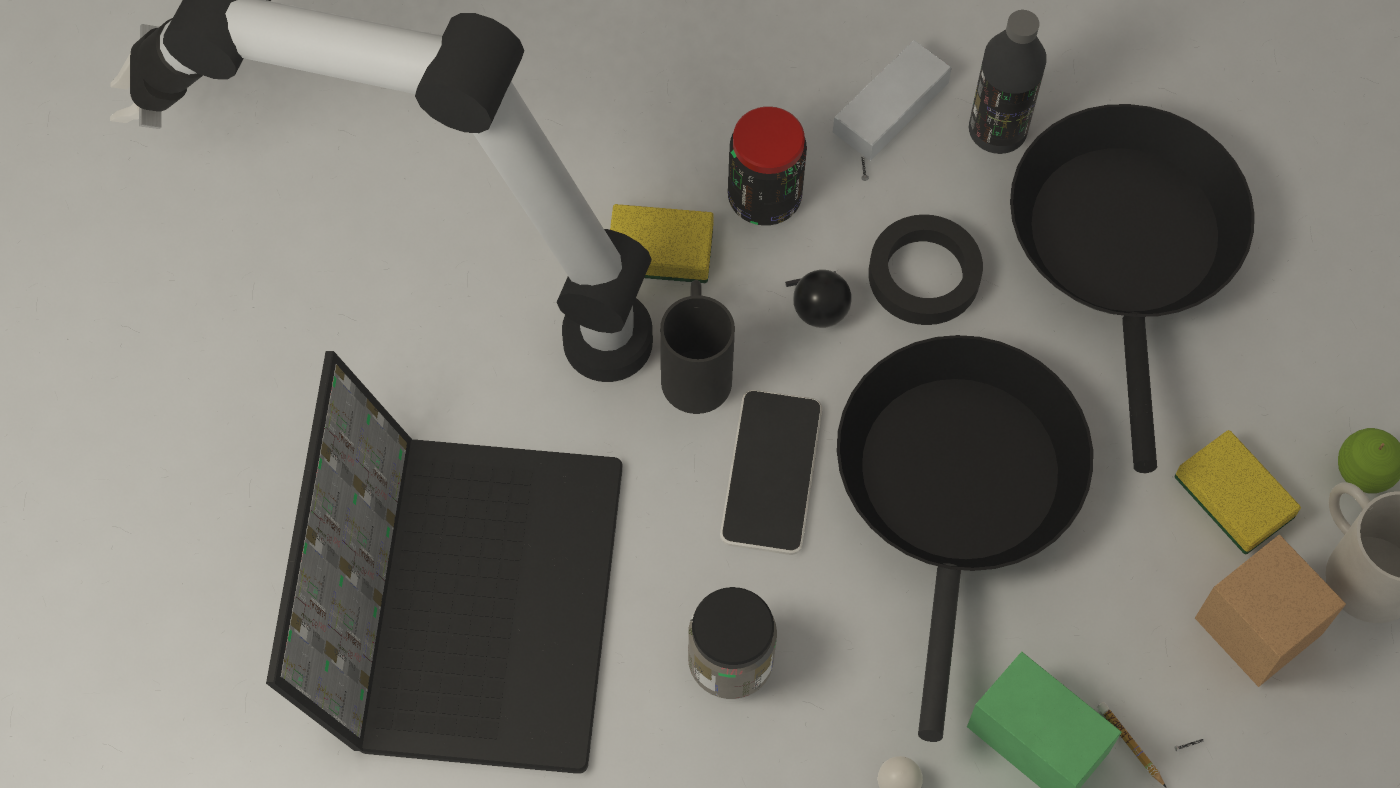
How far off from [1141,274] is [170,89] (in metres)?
0.95

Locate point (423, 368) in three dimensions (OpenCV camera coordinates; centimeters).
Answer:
(-26.8, -2.5, 222.8)

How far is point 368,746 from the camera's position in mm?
2057

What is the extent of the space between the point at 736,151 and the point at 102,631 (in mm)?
743

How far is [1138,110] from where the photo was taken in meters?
2.31

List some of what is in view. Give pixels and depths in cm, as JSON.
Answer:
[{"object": "jar", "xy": [766, 166], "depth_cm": 219.6}, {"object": "sponge", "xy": [1237, 492], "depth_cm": 215.5}]

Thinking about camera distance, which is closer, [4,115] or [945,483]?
[945,483]

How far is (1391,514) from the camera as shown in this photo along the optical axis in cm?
210.8

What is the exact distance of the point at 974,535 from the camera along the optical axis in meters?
2.16

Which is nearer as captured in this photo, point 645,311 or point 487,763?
point 487,763

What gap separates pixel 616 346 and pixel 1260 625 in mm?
647

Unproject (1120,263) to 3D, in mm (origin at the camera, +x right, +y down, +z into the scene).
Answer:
(417, -129, 2280)

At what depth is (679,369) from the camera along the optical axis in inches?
83.89

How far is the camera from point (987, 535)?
2157 mm

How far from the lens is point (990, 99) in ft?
7.41

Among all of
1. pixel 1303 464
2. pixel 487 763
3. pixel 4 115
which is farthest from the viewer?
pixel 4 115

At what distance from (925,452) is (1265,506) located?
0.32m

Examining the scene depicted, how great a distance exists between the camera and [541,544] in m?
2.14
